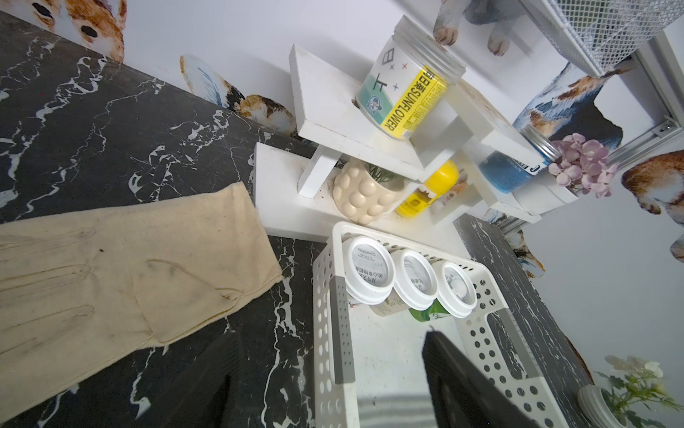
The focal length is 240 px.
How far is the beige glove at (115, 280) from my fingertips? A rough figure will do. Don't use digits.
two hundred three millimetres

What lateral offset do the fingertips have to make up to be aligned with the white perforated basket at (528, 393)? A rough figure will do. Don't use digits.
two hundred fifty-six millimetres right

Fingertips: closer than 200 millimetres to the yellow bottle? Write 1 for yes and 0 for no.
0

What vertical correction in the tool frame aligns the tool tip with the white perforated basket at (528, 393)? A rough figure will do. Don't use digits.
two hundred fifty-nine millimetres down

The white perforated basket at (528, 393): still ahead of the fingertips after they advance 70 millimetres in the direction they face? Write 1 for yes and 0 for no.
1

